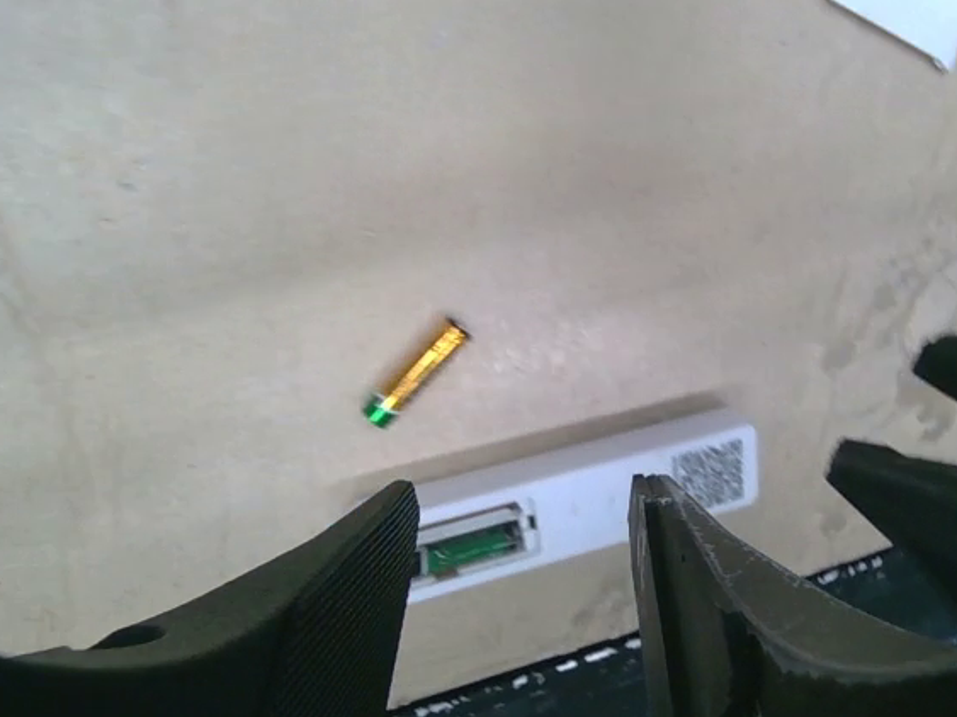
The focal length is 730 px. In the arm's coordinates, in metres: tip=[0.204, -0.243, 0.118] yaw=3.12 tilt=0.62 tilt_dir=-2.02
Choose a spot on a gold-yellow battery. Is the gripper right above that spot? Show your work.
Gold-yellow battery: at (393, 395)
Spot straight below the gripper: (457, 356)
Gap right in the picture ≈ -0.022 m
Gap up in the picture ≈ -0.011 m
Picture right, in the arm's axes = (cos(yaw), sin(yaw)) = (cos(3.12), sin(3.12)) = (-1.000, 0.022)
Picture up, in the arm's axes = (-sin(yaw), cos(yaw)) = (-0.022, -1.000)
Move = gap right · picture right + gap up · picture up = -0.022 · (-1.000, 0.022) + (-0.011) · (-0.022, -1.000) = (0.022, 0.011) m
New position = tip + move = (0.204, -0.243) + (0.022, 0.011) = (0.226, -0.232) m
Distance to move = √(0.022² + 0.011²) = 0.025 m
Lined up (within 0.02 m)? 0.025 ≥ 0.02, so no
